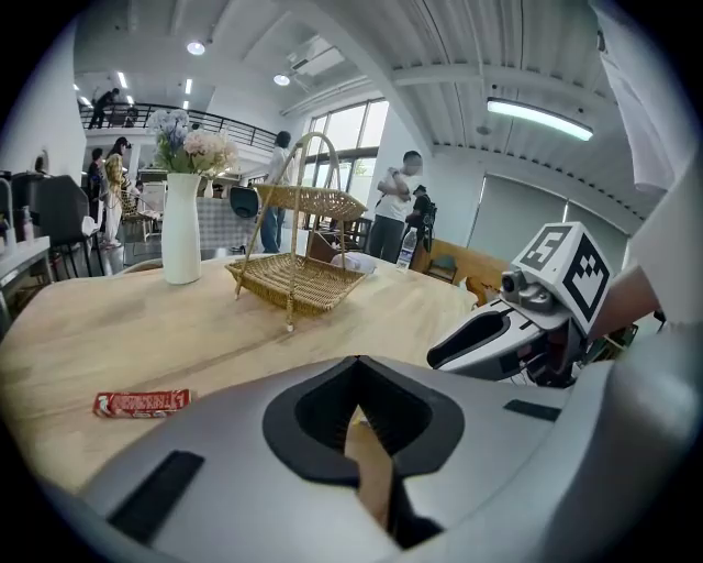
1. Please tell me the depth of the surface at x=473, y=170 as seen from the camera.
91.1 in
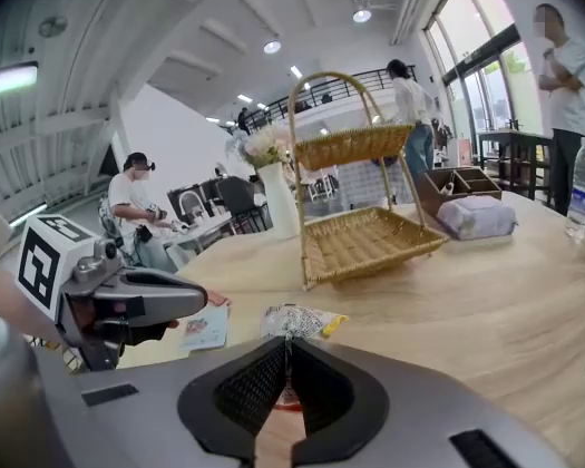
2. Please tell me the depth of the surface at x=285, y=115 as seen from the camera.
198.3 in
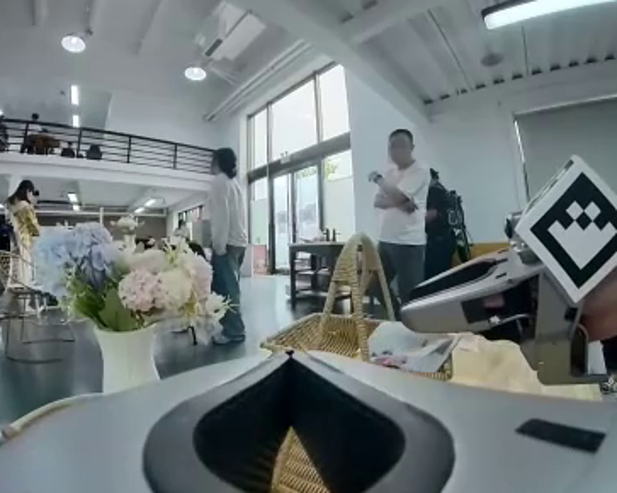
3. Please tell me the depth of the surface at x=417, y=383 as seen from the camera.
3.0 in
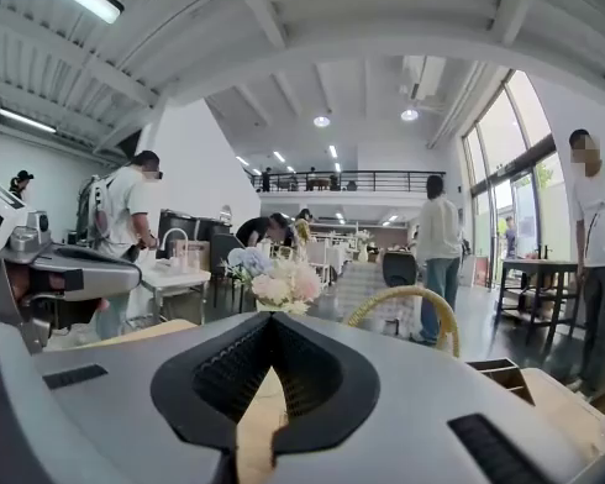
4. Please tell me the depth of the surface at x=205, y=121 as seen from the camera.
98.9 in
